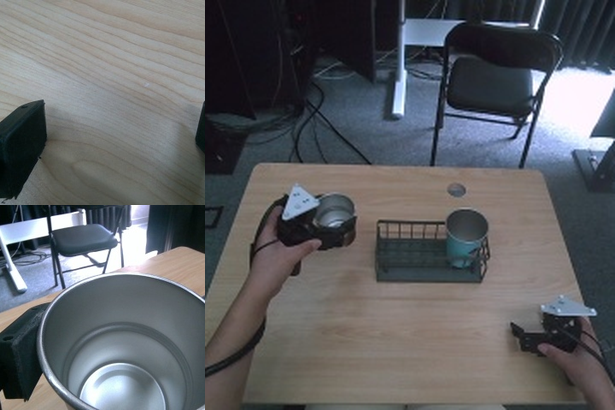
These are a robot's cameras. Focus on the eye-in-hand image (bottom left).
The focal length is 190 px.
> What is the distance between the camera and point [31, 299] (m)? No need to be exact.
I'd estimate 1.40 m.
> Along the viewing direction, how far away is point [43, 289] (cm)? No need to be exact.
Somewhere near 150 cm.
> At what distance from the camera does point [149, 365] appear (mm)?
About 113 mm.
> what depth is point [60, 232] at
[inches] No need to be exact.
Around 47 in.
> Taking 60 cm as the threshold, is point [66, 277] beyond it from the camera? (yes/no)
Yes
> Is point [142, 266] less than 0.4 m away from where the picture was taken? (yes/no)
No
